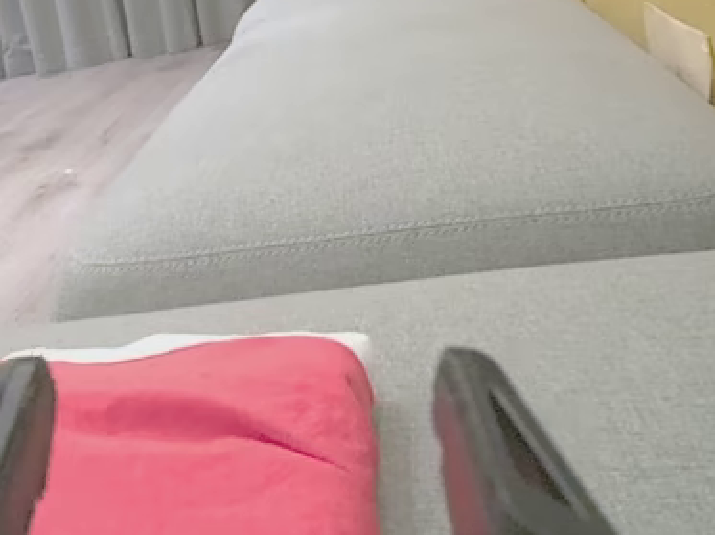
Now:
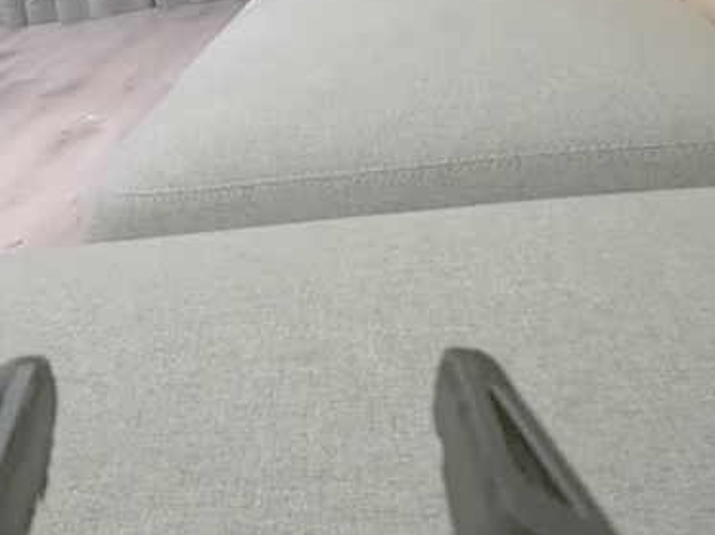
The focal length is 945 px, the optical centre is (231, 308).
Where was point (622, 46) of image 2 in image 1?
[585, 103]
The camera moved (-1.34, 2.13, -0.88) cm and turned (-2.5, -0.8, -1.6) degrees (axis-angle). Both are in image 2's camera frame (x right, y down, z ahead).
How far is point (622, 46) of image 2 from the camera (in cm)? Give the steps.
Same point in image 1: (585, 103)
Lens distortion: small
Corrected for the turn = (585, 103) rotated by (2.5, 0.8, 1.6) degrees = (610, 69)
Shift in y = 69 - 46 = 23 px
Pixels from centre = 69 - 308 = -239 px
Depth = (focal length * move down - pixels from centre * move ahead) / shift = (945 * 2.13 - (-239) * (-0.88)) / 23 = (2012.85 - 210.32) / 23 = 1802.53 / 23 = 78.4 cm
